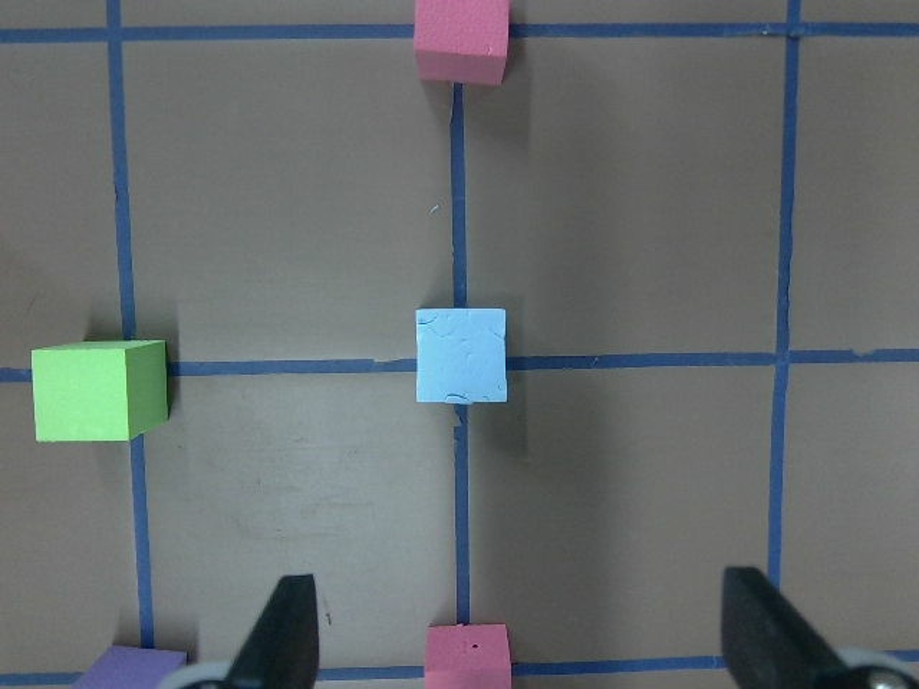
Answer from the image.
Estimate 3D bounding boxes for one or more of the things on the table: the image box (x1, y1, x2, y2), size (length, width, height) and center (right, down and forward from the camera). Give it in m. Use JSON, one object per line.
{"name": "green cube", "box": [32, 340, 168, 442], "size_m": [0.062, 0.062, 0.063], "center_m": [-0.237, 0.028, 0.451]}

